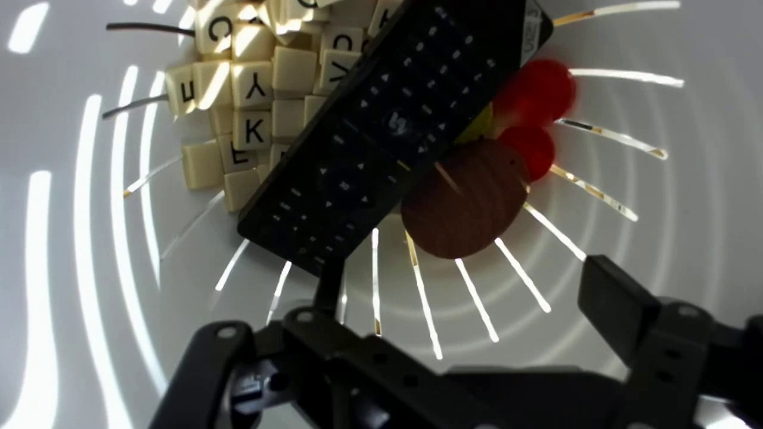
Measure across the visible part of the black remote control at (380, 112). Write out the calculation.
Real size ≈ 5.4 cm
Endpoints: (343, 80), (435, 159)
Apparent size = √((435 - 343)² + (159 - 80)²) = 121 px
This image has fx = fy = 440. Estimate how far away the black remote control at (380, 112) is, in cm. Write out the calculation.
Depth = focal length × real size / apparent size = 440 × 5.4 / 121 = 19.6 cm
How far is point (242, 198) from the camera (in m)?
0.210
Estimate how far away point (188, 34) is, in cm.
17.8
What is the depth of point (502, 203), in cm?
22.2
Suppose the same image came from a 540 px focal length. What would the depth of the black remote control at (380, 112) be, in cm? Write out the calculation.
Depth = focal length × real size / apparent size = 540 × 5.4 / 121 = 24.1 cm
